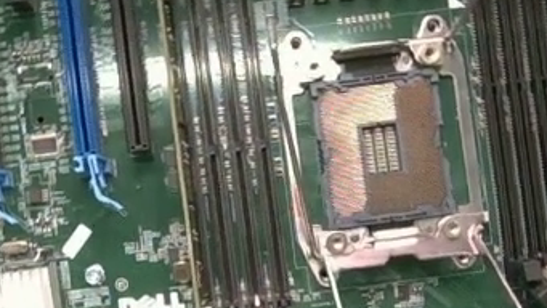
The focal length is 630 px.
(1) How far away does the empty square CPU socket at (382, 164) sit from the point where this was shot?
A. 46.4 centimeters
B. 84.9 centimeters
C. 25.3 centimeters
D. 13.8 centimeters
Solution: C.
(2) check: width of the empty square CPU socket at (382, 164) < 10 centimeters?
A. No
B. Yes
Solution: B.
